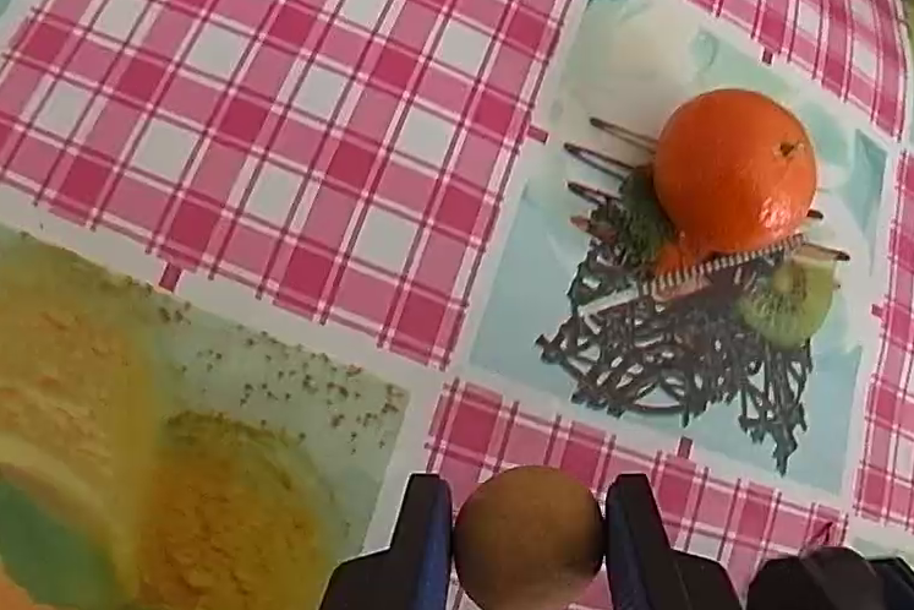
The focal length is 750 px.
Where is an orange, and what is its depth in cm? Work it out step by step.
Pixel: (731, 157)
Edge pixels: (714, 90), (754, 248)
Size in the image = √((754 − 714)² + (248 − 90)²) = 163 px
Actual size ≈ 3.8 cm
Distance from the camera = focal length × actual size ÷ size in the image = 750 × 3.8 ÷ 163 = 17.5 cm
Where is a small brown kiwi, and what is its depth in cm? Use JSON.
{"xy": [526, 527], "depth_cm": 11.3}
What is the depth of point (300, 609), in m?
0.14
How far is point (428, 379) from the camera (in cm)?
15.9
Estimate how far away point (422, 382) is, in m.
0.16
